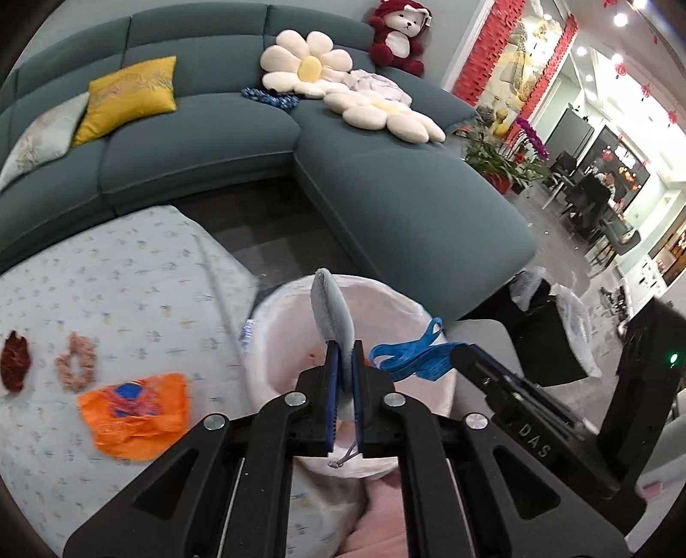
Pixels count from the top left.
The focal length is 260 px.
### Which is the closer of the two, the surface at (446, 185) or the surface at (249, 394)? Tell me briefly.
Pretty sure it's the surface at (249, 394).

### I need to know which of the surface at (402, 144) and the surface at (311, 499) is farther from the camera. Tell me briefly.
The surface at (402, 144).

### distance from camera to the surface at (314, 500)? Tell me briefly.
203 millimeters, roughly.

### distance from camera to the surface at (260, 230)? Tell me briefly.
Estimated at 993 millimeters.

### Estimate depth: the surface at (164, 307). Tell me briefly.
281 millimeters.

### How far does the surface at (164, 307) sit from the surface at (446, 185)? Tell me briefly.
Estimated: 789 millimeters.

